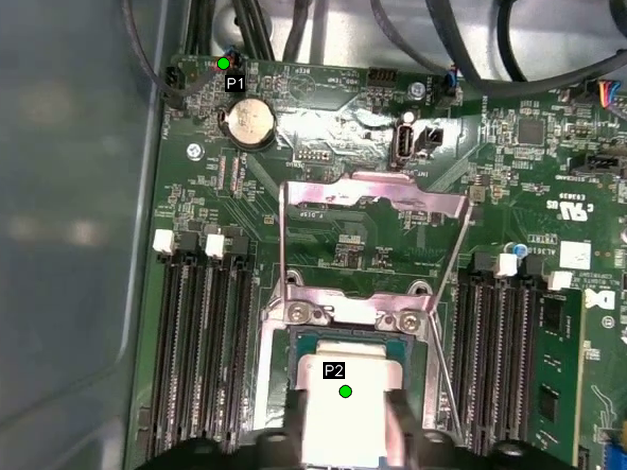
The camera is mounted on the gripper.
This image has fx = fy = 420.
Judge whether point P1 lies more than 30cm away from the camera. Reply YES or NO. NO
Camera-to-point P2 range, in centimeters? 16.5
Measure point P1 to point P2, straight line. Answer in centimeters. 13.8
